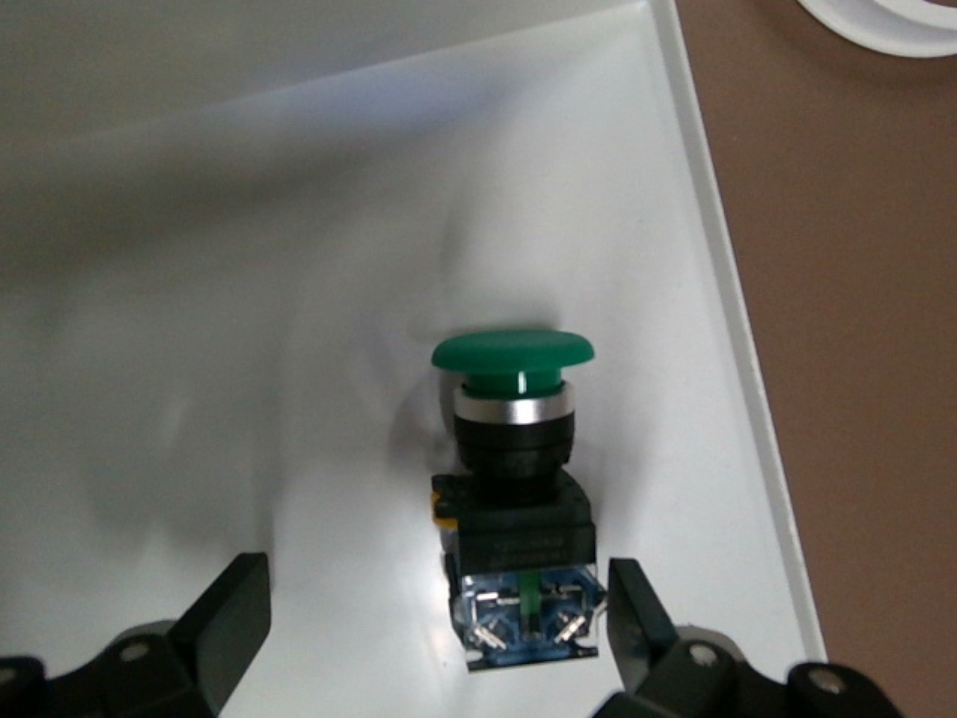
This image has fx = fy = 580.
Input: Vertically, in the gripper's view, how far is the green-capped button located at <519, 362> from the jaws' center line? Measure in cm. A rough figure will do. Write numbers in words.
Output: Up six centimetres
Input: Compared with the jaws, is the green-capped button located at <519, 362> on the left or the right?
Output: Right
